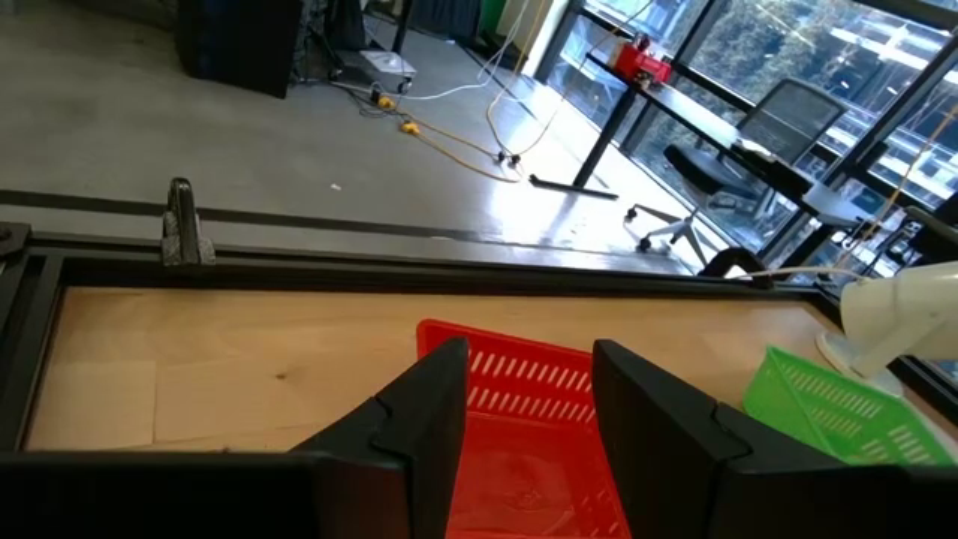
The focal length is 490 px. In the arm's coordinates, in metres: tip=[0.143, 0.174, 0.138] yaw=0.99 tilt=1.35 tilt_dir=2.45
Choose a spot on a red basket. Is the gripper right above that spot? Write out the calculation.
Red basket: pixel (533, 478)
Where the gripper would land: below the picture
Gap right in the picture: about 0.090 m
Gap up in the picture: about 0.084 m
Picture right, in the arm's axes = (cos(yaw), sin(yaw)) = (cos(0.99), sin(0.99)) = (0.549, 0.836)
Picture up, in the arm's axes = (-sin(yaw), cos(yaw)) = (-0.836, 0.549)
Move = gap right * picture right + gap up * picture up = 0.090 * (0.549, 0.836) + 0.084 * (-0.836, 0.549) = (-0.021, 0.121) m
Goal = tip + move = (0.143, 0.174) + (-0.021, 0.121) = (0.122, 0.295) m
Distance to move = sqrt((-0.021)^2 + 0.121^2) = 0.123 m
Lined up (within 0.02 m)? 0.123 >= 0.02, so no
